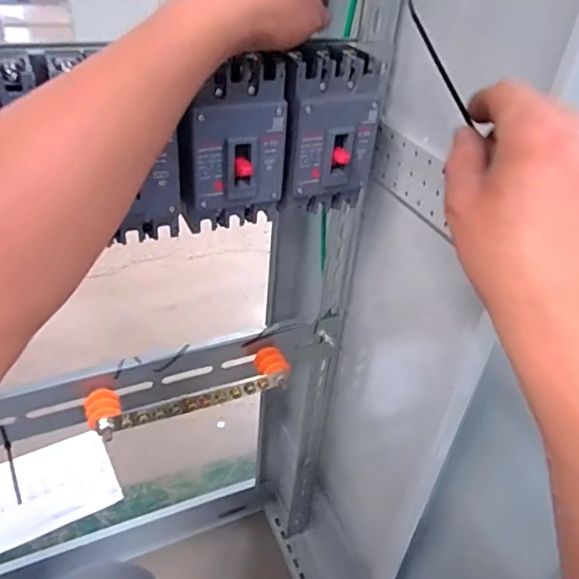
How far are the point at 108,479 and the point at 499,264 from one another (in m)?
1.088

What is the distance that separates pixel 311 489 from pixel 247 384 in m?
0.395

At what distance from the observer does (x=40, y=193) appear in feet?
0.787

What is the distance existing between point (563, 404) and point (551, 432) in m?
0.017

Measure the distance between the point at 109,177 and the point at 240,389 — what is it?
36.3 centimetres

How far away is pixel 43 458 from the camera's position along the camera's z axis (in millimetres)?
1131

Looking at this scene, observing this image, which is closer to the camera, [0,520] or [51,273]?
[51,273]

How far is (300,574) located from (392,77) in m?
0.901

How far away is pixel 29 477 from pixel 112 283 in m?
0.710

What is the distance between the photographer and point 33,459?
1125 millimetres

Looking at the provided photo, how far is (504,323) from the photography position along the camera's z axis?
251 millimetres

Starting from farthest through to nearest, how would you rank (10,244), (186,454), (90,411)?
1. (186,454)
2. (90,411)
3. (10,244)

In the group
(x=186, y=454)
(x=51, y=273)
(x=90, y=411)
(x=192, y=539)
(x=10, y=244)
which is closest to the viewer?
(x=10, y=244)

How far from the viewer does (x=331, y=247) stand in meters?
0.596

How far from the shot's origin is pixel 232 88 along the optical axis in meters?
0.375

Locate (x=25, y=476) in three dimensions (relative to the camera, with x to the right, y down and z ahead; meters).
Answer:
(-0.553, 0.392, 1.097)

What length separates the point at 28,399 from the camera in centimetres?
53.3

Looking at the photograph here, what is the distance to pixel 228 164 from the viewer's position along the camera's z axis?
1.287ft

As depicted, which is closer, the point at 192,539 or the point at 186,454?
the point at 192,539

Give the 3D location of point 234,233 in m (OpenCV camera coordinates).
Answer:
(-0.193, -0.196, 1.841)

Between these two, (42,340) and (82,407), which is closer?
(82,407)

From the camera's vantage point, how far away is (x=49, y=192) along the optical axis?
244 millimetres

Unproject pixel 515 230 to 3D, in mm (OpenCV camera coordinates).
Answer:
(103, -27, 238)
